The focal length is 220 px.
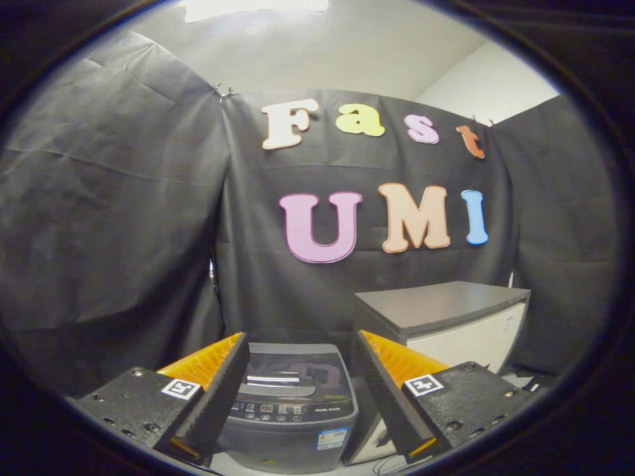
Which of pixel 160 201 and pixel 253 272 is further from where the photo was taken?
pixel 253 272

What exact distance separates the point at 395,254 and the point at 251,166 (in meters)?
0.586

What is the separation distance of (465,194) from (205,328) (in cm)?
110.8

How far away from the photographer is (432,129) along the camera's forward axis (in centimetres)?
75.4

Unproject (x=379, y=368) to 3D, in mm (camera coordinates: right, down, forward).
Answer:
(31, 73, 85)

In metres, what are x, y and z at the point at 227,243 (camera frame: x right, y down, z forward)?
(-0.278, 0.018, 0.629)

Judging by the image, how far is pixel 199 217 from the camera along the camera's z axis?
54.6cm

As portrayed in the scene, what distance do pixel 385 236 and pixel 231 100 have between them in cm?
86.9

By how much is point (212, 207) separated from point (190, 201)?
0.280 feet

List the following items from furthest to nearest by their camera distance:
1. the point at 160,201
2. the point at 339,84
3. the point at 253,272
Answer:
the point at 339,84 → the point at 253,272 → the point at 160,201

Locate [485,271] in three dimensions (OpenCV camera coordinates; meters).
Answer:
(0.721, 0.152, 0.714)

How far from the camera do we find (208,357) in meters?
0.091

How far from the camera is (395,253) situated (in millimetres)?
670

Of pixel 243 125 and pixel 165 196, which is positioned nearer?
pixel 165 196

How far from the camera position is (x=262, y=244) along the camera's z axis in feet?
2.149

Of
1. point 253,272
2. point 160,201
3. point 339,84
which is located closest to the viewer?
point 160,201

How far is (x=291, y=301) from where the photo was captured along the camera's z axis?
0.643m

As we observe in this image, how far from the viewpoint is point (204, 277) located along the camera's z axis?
58.7cm

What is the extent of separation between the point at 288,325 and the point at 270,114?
2.926ft

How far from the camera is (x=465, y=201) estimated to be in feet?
2.392

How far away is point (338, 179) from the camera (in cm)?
67.7

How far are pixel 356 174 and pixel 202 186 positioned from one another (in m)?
0.483

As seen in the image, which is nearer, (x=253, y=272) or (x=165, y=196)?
(x=165, y=196)
